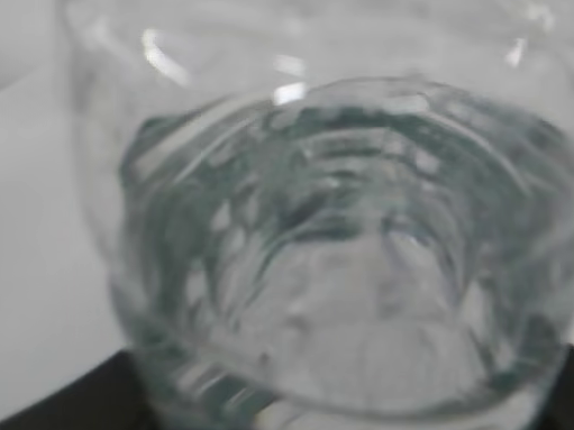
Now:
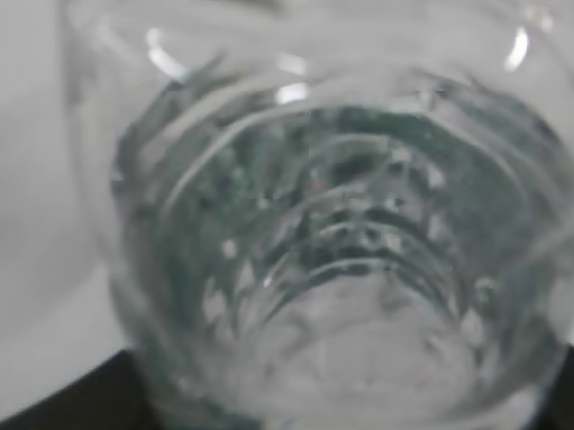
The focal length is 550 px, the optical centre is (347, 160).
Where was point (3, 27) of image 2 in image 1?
out of view
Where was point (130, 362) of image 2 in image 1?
on the gripper
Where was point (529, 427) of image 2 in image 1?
on the gripper
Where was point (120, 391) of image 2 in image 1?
on the gripper
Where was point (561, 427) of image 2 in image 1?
on the gripper
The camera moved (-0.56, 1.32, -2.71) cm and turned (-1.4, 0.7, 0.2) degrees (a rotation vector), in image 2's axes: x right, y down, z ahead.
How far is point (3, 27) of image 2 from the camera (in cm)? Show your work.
Match in image 1: out of view, so can't triangulate
Estimated depth: about 45.9 cm
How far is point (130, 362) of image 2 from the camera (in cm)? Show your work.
Match in image 1: it moves with the camera, so can't triangulate
Estimated depth: about 7.9 cm
